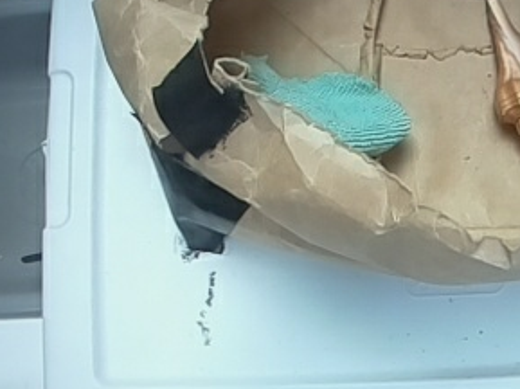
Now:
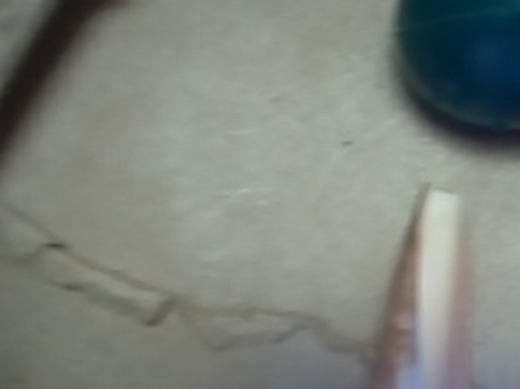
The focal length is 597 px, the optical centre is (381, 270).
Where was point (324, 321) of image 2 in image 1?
[463, 45]
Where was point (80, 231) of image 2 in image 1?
[401, 44]
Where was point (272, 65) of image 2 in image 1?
out of view
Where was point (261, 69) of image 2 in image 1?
out of view
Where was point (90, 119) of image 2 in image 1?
[394, 19]
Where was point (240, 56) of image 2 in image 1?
out of view
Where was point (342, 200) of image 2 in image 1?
[457, 18]
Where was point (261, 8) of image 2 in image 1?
out of view
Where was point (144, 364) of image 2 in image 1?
[426, 68]
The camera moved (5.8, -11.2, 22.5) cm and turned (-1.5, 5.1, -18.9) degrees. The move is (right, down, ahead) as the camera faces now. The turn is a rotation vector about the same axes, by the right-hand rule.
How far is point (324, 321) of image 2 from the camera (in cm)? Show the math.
In image 1: (463, 45)
Lens distortion: small
With the camera's turn undone = (463, 45) rotated by (1.5, -5.1, 18.9) degrees = (481, 60)
Parallax in y = 60 − 321 = -261 px
Pixels from centre = 60 − 270 = -210 px
Depth = (focal length × move down − pixels from centre × move ahead) ÷ parallax = (597 × (-11.2) − (-210) × 22.5) ÷ (-261) = (-6686.4 − (-4725)) ÷ (-261) = -1961.4 ÷ (-261) = 7.5 cm
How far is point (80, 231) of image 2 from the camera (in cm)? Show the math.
In image 1: (401, 44)
Lens distortion: too large to triangulate
Depth by eye ≈ 7.1 cm
